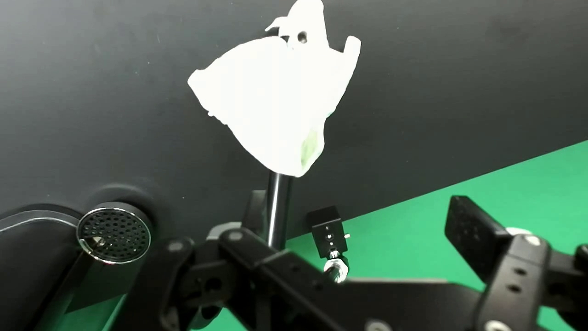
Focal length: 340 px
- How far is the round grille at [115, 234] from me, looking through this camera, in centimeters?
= 44.1
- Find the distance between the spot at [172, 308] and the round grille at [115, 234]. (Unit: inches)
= 16.4
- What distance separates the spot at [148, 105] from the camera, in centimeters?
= 40.8
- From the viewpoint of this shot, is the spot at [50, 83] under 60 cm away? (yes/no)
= yes
